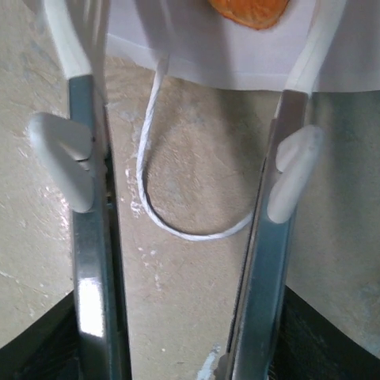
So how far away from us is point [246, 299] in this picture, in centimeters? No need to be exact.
Estimated at 7 centimeters.
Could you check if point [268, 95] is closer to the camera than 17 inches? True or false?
true
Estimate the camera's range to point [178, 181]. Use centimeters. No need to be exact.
It's 18 centimeters away.
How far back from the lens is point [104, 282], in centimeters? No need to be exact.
Around 7 centimeters.
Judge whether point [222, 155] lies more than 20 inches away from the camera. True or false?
false
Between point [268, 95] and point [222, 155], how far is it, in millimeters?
Approximately 43 millimeters.
